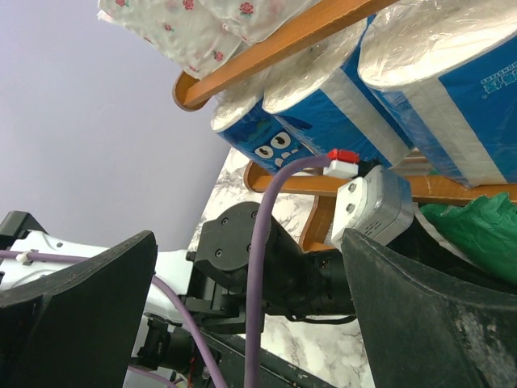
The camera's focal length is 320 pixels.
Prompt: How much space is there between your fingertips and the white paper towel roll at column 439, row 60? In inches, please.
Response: Around 4.6 in to the white paper towel roll at column 439, row 60.

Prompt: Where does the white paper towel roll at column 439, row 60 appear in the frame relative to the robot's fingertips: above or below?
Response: The white paper towel roll at column 439, row 60 appears above the robot's fingertips in the frame.

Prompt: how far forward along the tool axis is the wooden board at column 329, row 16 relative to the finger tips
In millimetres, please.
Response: Roughly 108 mm.

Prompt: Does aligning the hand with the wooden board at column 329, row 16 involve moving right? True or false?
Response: true

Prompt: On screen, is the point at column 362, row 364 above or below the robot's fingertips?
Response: In the image, the point at column 362, row 364 is below the robot's fingertips.

